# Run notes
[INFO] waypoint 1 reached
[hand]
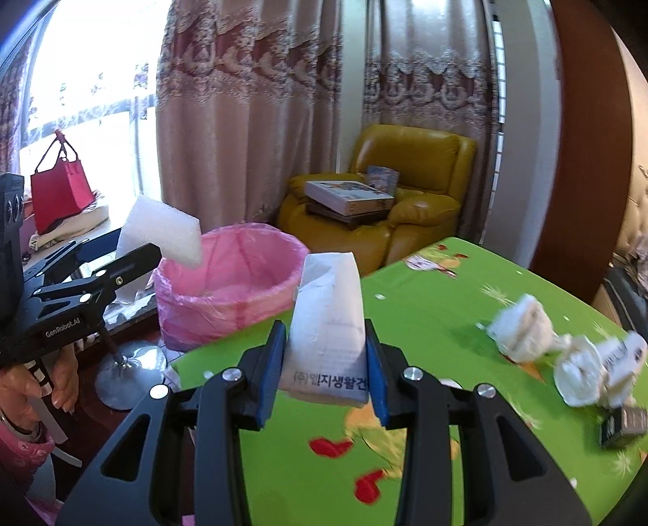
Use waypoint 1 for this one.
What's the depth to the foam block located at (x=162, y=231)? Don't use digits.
one hundred fifty-four millimetres
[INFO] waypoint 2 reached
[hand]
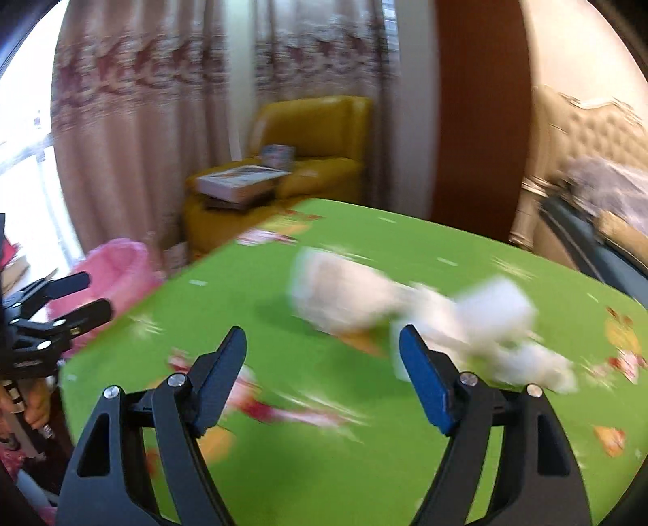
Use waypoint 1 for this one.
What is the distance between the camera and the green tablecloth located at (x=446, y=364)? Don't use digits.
two hundred twenty-eight millimetres
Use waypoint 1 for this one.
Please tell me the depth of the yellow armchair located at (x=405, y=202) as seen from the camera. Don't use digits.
one thousand three millimetres
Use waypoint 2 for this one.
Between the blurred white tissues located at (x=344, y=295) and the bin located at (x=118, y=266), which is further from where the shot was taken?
the bin
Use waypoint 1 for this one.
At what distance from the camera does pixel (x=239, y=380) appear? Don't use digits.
seventy-one millimetres
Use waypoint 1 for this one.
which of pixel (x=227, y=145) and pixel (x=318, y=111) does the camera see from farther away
pixel (x=318, y=111)
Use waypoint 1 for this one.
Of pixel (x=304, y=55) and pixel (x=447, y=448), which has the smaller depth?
pixel (x=447, y=448)
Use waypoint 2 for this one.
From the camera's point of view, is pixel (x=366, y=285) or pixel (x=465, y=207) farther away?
pixel (x=465, y=207)
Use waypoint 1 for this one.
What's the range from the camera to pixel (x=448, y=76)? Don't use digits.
one thousand two hundred eight millimetres
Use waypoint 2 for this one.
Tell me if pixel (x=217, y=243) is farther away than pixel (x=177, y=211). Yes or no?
no
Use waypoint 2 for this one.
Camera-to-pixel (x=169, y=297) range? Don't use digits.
two hundred ninety millimetres
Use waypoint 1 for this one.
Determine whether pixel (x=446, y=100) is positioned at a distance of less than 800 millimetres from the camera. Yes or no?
no
